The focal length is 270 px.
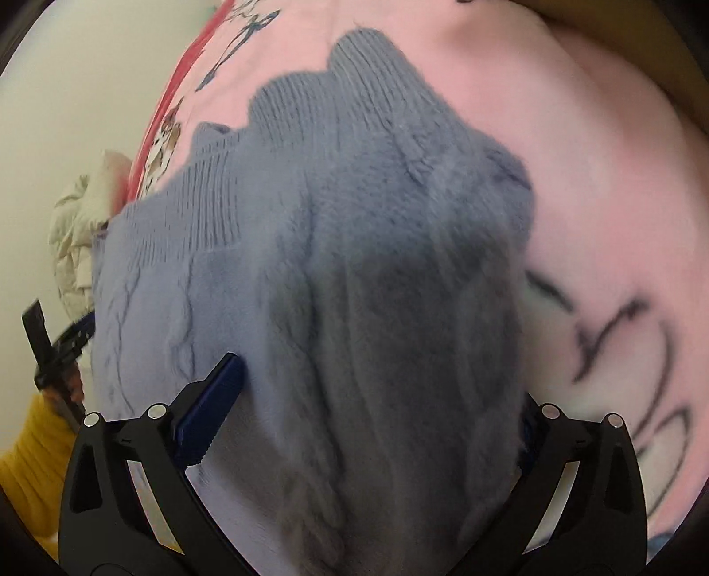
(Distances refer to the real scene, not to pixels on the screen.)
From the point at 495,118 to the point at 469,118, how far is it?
12 mm

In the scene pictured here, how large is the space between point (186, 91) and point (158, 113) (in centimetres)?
20.7

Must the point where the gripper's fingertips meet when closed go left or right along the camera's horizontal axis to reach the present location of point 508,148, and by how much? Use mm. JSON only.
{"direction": "right", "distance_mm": 59}

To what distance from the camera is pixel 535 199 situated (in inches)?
3.03

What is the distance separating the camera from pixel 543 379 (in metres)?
0.069

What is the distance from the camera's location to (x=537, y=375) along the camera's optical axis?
70 millimetres

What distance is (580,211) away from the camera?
0.221 ft

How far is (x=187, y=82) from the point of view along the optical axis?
0.365m

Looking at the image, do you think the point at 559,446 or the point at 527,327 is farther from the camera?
the point at 527,327

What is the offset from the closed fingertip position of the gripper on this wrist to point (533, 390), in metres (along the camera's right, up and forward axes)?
(0.058, 0.000, -0.059)

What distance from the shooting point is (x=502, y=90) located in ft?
0.283

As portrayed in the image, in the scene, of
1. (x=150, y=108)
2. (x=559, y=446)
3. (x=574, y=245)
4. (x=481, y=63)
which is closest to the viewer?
(x=559, y=446)

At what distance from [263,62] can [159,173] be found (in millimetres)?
218

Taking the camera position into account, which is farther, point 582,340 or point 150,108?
point 150,108

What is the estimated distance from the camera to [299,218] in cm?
10.1

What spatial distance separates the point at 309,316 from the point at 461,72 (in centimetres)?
13.7

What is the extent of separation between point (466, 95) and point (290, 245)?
10.5cm

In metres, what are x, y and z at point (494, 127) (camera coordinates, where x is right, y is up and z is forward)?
(0.058, 0.062, 0.088)

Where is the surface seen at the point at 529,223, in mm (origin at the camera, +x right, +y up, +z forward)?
(60, 20, 78)

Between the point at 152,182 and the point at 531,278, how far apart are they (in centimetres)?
44.5

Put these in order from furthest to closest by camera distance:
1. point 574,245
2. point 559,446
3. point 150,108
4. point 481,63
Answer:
point 150,108 > point 481,63 > point 574,245 > point 559,446

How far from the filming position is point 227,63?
258mm

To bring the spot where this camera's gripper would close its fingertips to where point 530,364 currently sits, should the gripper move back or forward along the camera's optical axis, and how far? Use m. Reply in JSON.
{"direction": "back", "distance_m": 0.057}

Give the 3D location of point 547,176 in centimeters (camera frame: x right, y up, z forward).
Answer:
(7.0, 3.8, 7.5)

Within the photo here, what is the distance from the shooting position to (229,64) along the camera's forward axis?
250 millimetres

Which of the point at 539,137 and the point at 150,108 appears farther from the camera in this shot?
the point at 150,108

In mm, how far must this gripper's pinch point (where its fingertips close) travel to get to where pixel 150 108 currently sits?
1068
